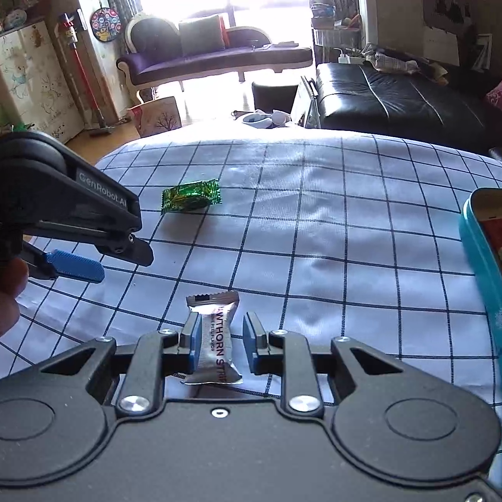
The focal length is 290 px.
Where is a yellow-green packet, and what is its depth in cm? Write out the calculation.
Location: (199, 194)
Edge pixels: (187, 183), (192, 209)
Apparent size = √((192 - 187)² + (209 - 183)²) = 26 px
Actual size ≈ 2.5 cm
Depth = focal length · actual size / apparent size = 290 · 2.5 / 26 = 27.9 cm
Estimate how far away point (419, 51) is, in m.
1.185
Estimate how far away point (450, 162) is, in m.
0.243
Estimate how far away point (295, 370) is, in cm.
7.0
